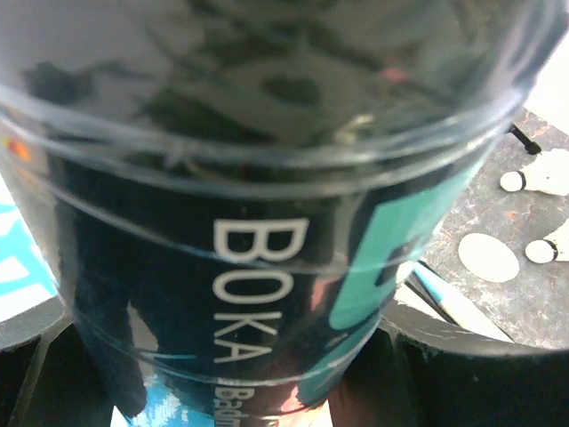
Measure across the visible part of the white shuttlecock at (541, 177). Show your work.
Physical span ≈ 5.5 cm
Edge pixels: (540, 191), (543, 152)
Apparent span = √((543 - 540)² + (191 - 152)²) = 39 px
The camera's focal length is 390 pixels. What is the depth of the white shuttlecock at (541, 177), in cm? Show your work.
Distance from the camera = focal length · physical span / apparent span = 390 · 5.5 / 39 = 55.0 cm
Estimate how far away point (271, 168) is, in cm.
4.3
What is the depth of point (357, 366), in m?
0.100
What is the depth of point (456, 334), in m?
0.075
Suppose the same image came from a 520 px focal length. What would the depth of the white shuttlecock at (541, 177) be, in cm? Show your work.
Distance from the camera = focal length · physical span / apparent span = 520 · 5.5 / 39 = 73.3 cm
